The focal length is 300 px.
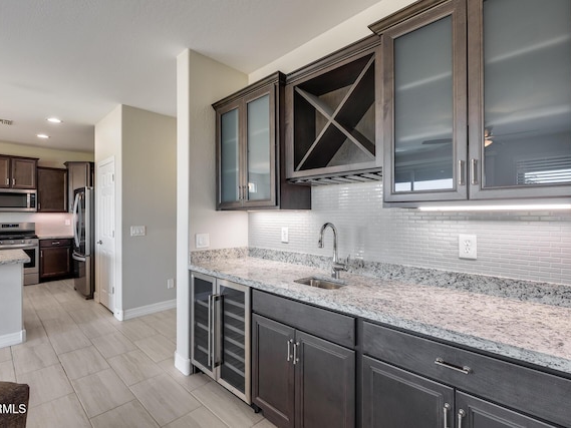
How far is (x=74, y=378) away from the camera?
2.40m

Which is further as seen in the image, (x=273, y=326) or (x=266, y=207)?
(x=266, y=207)

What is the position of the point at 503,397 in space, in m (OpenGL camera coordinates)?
(0.72, -0.61, -1.03)

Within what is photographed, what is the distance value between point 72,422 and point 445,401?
2197mm

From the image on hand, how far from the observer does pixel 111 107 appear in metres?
3.82

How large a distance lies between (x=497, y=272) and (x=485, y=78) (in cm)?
92

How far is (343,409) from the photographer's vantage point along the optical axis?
4.70 ft

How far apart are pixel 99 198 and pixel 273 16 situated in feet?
11.9

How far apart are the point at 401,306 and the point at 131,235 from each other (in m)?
3.43

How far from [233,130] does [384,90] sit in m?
1.34

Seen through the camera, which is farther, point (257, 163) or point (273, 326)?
point (257, 163)

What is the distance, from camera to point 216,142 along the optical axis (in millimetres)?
2651

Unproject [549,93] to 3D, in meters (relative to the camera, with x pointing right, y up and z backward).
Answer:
(1.00, 0.46, -1.18)

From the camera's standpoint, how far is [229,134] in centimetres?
257

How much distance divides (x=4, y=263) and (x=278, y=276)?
9.29 feet

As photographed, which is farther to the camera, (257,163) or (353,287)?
(257,163)

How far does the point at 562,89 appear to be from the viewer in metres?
1.15

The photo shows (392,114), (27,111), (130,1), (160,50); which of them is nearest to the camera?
(392,114)

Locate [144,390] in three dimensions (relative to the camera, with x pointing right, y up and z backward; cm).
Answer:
(-108, -134, -226)

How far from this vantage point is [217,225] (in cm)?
265

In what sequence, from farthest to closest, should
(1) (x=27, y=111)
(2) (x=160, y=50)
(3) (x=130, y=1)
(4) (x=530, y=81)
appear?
1. (1) (x=27, y=111)
2. (2) (x=160, y=50)
3. (3) (x=130, y=1)
4. (4) (x=530, y=81)

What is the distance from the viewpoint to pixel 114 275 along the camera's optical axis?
3.82 m

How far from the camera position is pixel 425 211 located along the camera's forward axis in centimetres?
179
